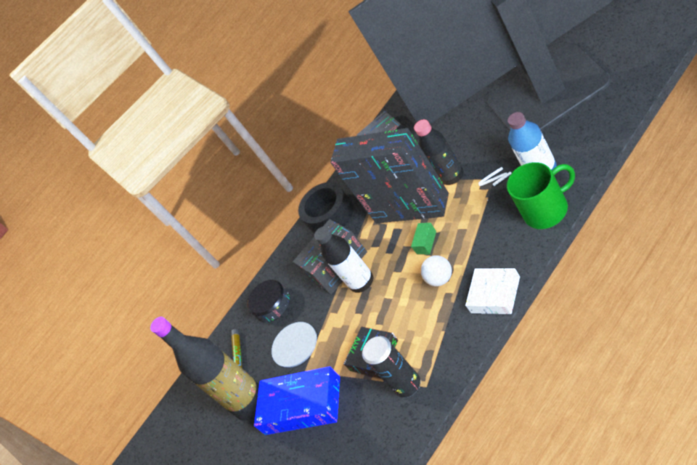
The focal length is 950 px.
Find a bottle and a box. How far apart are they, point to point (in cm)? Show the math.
Bottle: at (438, 153), depth ~ 185.1 cm
Box: at (493, 290), depth ~ 168.5 cm
Offset in the image plane ~ 26.9 cm
Depth offset = 185.1 - 168.5 = 16.6 cm
Distance = sqrt(offset in the image plane**2 + depth offset**2) = sqrt(26.9**2 + 16.6**2) = 31.6 cm
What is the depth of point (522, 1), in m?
1.743
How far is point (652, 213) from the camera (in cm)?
266.9
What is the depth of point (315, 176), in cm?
341.8
